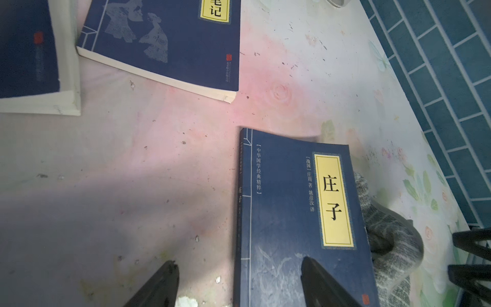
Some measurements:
In the approach direction, what's the distance between the fingertips and the larger book at 40,76? A rough figure will do. Write numbers in words.
Five centimetres
How much does the wrist need to advance for the fingertips to be even with the grey cloth at 396,243? A rough figure will do. Write numbers in words.
Six centimetres
Sideways adjustment for the grey cloth at 396,243? A rough figure will do. Write numbers in words.
Seventeen centimetres to the right
teleop check: sideways distance from claw to the larger book at 40,76? A rough figure will do. Write numbers in words.
Twelve centimetres to the left
Which way, up or down in the wrist camera picture, should the jaws move so they point straight at the larger book at 40,76?
Up
